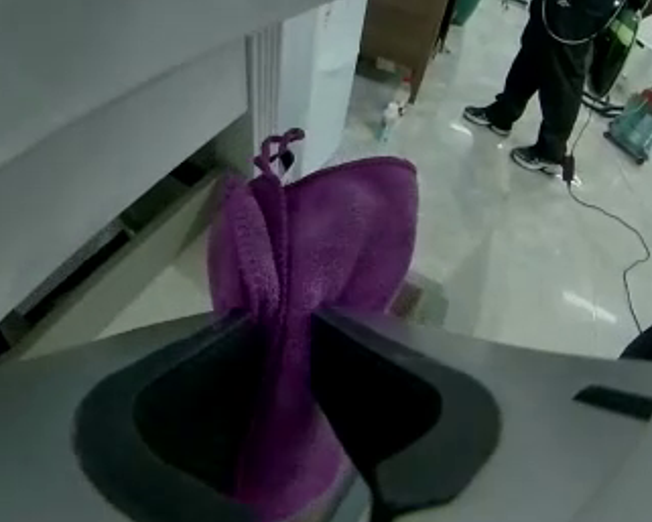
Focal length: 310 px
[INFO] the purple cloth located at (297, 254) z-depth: 10.5 centimeters
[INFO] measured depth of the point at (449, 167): 119.1 centimeters
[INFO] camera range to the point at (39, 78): 4.6 centimeters
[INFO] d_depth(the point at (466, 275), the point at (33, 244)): 85.4 centimeters
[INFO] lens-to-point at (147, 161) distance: 15.2 centimeters
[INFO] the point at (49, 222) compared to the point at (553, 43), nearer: The point at (49, 222)
